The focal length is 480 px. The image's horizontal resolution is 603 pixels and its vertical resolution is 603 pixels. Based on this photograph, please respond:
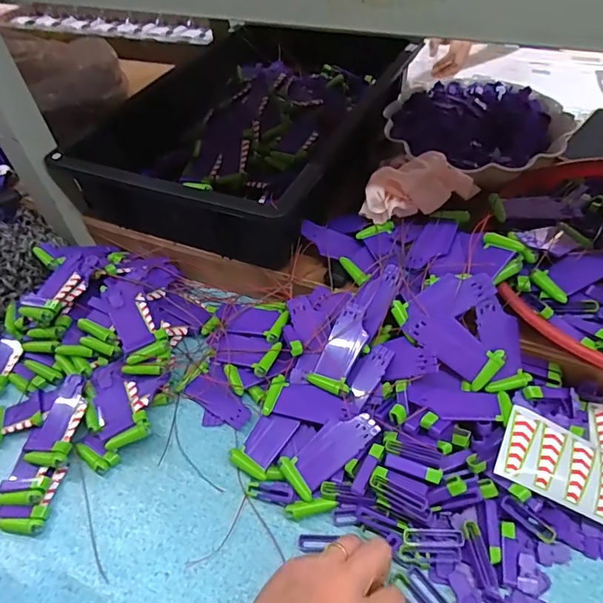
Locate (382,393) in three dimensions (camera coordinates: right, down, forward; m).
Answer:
(0.076, 0.086, 0.443)

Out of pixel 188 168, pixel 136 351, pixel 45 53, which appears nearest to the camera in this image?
pixel 136 351

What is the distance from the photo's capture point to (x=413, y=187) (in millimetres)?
488

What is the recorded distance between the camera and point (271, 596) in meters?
0.317

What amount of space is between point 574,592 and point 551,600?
20mm

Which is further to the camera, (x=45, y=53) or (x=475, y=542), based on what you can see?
(x=45, y=53)

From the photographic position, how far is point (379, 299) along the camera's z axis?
46.5 centimetres

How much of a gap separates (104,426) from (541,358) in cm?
41.8

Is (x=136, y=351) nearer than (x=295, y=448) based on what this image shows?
No

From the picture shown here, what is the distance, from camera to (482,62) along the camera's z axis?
0.969m

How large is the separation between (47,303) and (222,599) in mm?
328

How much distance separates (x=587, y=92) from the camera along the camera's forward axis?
0.866 metres

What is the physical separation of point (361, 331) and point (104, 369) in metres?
0.269

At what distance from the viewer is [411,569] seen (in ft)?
1.217

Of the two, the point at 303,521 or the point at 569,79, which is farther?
the point at 569,79

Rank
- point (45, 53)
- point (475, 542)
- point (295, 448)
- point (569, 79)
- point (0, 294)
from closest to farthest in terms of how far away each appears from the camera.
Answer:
point (475, 542)
point (295, 448)
point (0, 294)
point (45, 53)
point (569, 79)

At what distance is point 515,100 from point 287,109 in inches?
11.78

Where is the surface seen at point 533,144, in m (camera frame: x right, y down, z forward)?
(0.280, -0.190, 0.573)

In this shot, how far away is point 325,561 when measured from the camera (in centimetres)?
32.3

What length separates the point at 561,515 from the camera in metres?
0.377

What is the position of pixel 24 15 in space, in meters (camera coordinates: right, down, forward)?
(-0.650, -0.671, 1.116)

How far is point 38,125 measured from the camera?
529 millimetres

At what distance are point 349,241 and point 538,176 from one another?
9.71 inches
